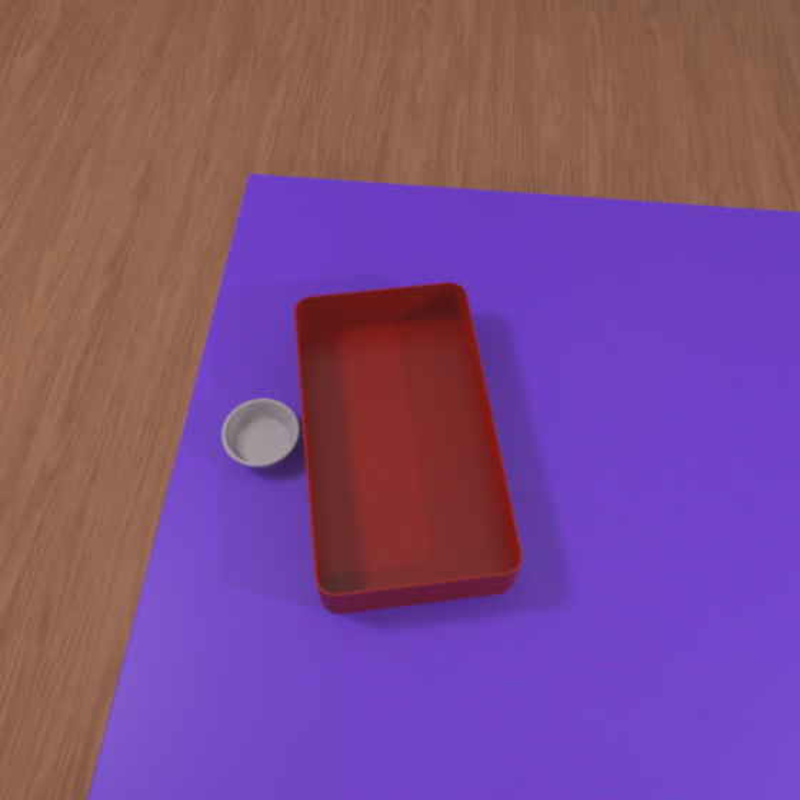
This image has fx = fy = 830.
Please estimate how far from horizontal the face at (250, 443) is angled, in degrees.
0 deg.
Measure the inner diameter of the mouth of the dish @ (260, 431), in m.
0.076 m.
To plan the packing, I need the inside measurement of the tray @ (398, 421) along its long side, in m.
0.352 m.
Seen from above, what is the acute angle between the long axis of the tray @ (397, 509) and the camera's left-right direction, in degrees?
83 deg.
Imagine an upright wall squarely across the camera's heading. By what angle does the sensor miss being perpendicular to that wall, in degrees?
31 deg.
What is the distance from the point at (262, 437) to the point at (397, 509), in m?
0.173 m.
